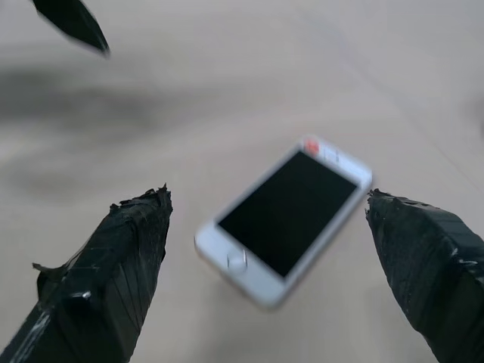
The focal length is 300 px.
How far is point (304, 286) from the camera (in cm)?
14.2
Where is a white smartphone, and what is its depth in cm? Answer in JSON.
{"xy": [244, 242], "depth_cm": 15.7}
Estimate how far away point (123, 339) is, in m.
0.07
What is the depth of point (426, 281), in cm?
6.9
